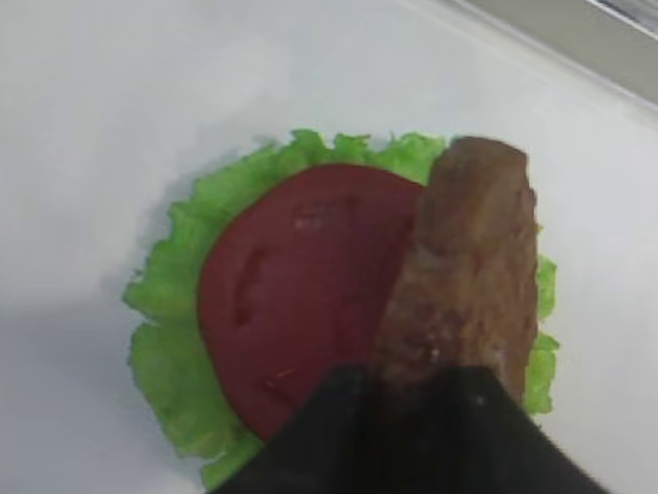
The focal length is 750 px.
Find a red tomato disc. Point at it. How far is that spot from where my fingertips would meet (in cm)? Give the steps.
Where the fingertips would meet: pixel (412, 477), depth ≈ 11.9 cm
Red tomato disc: pixel (298, 276), depth ≈ 20.3 cm
Ahead = object depth - fingertip depth = 20.3 - 11.9 = 8.4 cm
Right of the fingertips ≈ -3.1 cm
Down from the fingertips ≈ -3.1 cm
Total distance = √(ahead² + right² + down²) = √(8.4² + (-3.1)² + (-3.1)²) = 9.5 cm
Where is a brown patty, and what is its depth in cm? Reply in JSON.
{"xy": [462, 304], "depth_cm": 11.9}
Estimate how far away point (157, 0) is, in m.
0.222
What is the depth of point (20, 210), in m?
0.222
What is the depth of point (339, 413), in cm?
9.9
